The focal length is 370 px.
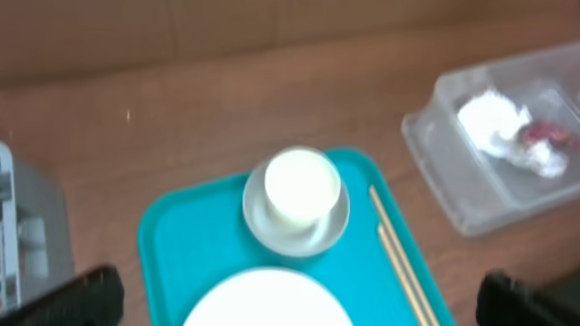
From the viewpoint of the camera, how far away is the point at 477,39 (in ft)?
2.15

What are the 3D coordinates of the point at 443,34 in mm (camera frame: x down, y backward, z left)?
(-229, -647, -273)

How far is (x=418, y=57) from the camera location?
612 millimetres

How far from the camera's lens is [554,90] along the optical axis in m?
0.61

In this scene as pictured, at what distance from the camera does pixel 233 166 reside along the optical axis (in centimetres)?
48.3

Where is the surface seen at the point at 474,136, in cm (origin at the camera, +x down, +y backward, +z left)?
(-3.8, -52.9, -26.7)

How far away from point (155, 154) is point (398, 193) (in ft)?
1.05

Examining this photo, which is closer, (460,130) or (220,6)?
(460,130)

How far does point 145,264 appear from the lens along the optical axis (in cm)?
40.1

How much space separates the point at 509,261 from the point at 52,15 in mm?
627

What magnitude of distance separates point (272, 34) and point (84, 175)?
32.2 centimetres

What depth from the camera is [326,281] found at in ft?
1.41

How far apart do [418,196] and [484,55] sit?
0.32m

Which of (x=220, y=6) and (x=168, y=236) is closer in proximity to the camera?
(x=168, y=236)

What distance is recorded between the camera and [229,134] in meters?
0.50

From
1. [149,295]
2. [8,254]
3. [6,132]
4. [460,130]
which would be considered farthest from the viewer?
[6,132]

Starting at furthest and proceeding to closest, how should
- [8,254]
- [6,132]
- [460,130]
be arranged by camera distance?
[6,132]
[460,130]
[8,254]

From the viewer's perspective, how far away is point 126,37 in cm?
48.0

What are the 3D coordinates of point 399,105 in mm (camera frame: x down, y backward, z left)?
(-88, -562, -168)

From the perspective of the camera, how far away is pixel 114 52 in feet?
1.63

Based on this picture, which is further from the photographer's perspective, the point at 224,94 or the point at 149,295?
the point at 224,94

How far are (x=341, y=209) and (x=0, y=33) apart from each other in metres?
0.44

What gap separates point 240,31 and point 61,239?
0.35m
